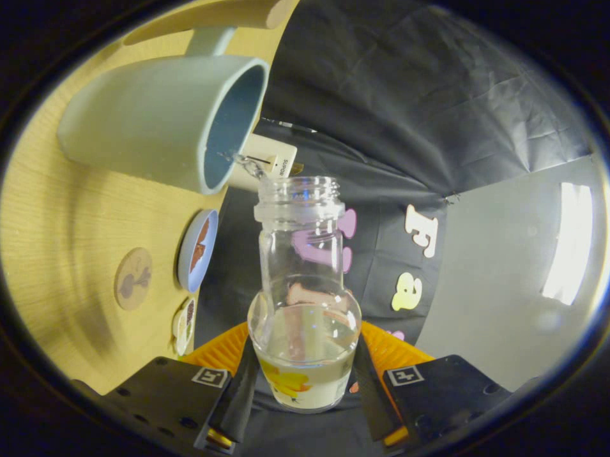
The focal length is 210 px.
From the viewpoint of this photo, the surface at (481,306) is 981 mm away.
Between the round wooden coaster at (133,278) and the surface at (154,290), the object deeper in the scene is the surface at (154,290).
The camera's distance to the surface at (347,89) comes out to 630 mm.
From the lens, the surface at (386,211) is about 1104 mm away.
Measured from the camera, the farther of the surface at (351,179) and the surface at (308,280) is the surface at (351,179).
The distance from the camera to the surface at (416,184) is 1248 mm.
